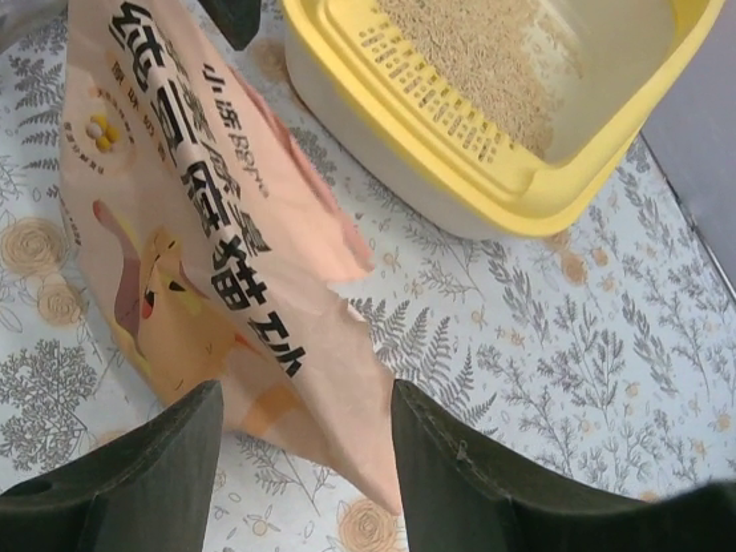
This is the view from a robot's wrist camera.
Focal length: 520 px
If the robot shifts sideways to the camera's left, does it go away from or toward the crinkled bag at x=211, y=238?
toward
In photo terms, if a rope tied to the silver scoop at x=11, y=27 is pulled rightwards, does the silver scoop at x=11, y=27 move away from the centre or toward the centre?
toward the centre
Is the crinkled bag at x=211, y=238 closest to the left or right edge of the photo?
left
